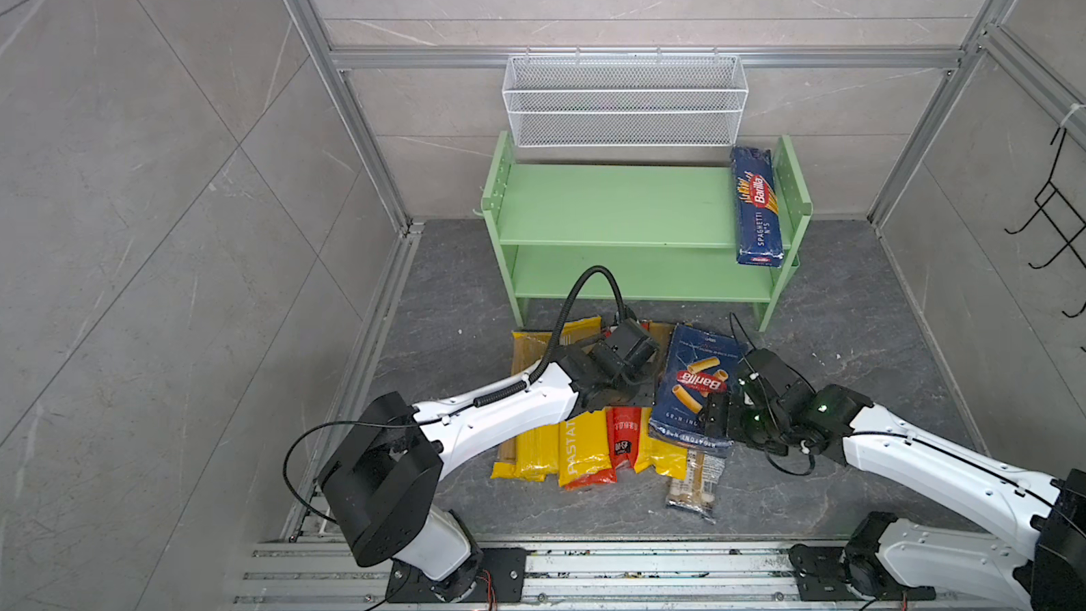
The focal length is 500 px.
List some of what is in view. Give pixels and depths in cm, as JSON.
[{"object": "white wire mesh basket", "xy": [543, 109], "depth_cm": 95.2}]
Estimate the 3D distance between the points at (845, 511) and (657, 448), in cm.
32.3
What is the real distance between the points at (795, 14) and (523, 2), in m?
0.48
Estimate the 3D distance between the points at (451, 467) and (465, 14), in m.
0.77
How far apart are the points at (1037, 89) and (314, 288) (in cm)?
124.0
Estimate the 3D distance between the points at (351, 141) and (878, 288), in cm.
118.5
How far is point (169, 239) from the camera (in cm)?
62.5
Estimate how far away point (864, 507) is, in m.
0.82
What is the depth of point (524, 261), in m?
0.99
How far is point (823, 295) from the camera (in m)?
1.09
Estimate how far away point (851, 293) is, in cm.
109.8
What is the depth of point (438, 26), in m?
0.90
